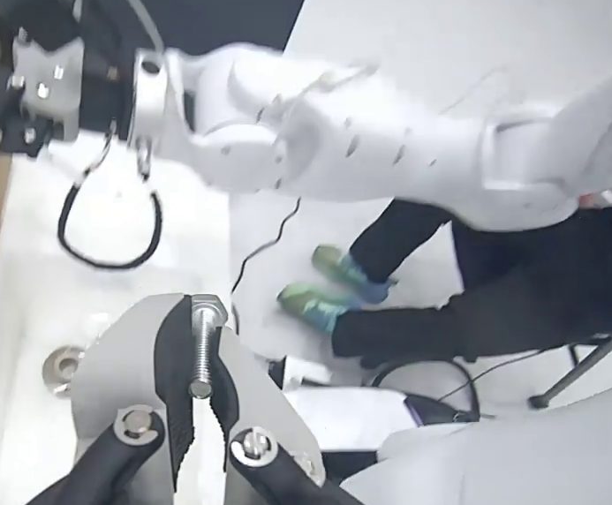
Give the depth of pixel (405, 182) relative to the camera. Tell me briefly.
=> Depth: 44 cm.
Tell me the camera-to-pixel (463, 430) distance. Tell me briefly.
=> 41 cm.
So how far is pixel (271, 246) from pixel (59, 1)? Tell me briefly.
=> They're about 133 cm apart.
